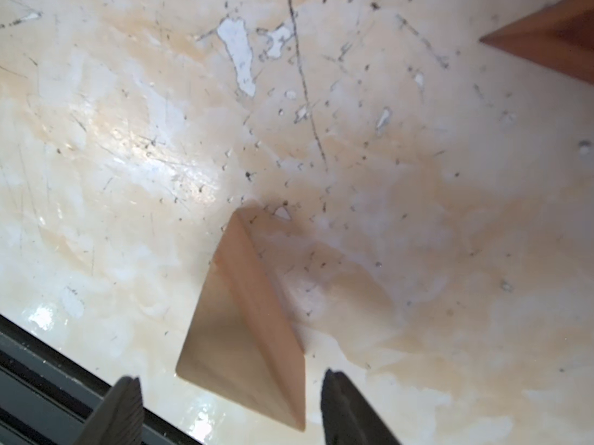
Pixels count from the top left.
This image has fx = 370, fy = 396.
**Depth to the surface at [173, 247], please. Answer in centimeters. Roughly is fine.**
It's 12 cm away.

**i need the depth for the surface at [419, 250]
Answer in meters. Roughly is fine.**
The depth is 0.12 m.

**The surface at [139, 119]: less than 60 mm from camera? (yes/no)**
no

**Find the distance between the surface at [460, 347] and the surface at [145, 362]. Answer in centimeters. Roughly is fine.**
~11 cm

